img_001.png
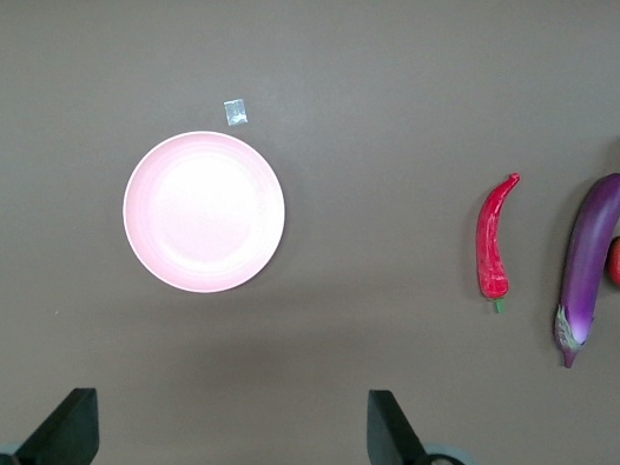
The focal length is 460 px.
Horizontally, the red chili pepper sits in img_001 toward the right.
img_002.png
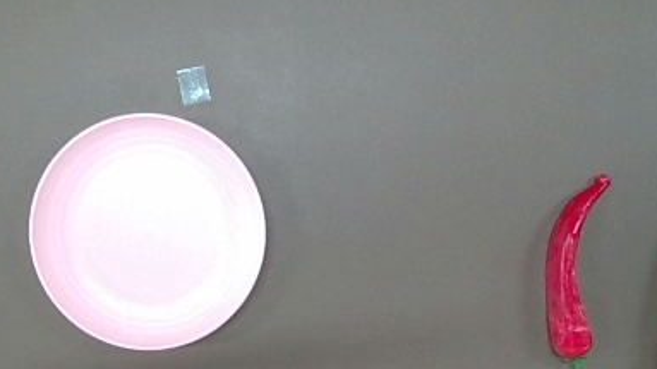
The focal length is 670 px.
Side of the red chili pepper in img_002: right.
